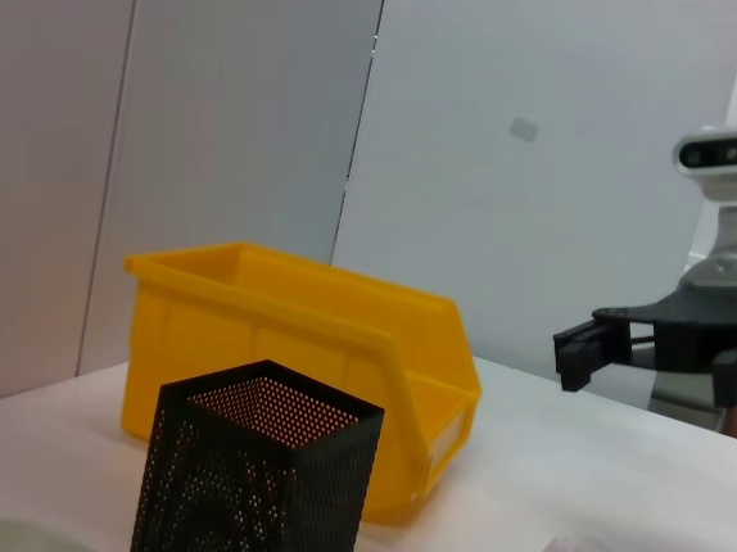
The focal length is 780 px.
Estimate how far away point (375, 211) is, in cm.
94.0
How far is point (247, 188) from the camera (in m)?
0.745
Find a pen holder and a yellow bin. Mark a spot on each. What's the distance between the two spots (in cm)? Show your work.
Pen holder: pixel (251, 467), depth ≈ 30.4 cm
Yellow bin: pixel (310, 347), depth ≈ 46.0 cm
Gap across the image ≈ 2.7 cm
Depth gap = 46.0 - 30.4 = 15.6 cm
Total distance = √(gap across the image² + depth gap²) = √(2.7² + 15.6²) = 15.8 cm
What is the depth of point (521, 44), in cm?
87.4
